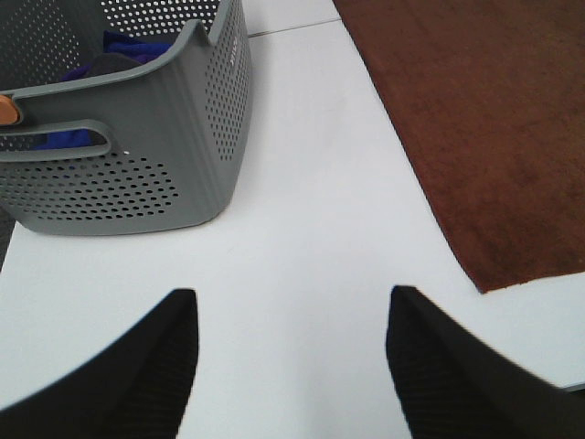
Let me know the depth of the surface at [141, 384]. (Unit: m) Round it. Approximately 0.08 m.
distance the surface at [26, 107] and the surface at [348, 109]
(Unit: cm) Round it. Approximately 35 cm.
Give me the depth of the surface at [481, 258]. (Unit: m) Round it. Approximately 0.40 m.
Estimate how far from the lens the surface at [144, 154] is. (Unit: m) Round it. Approximately 0.37 m.
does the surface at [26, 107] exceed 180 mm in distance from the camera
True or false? True.
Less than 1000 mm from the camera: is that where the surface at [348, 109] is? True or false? True.
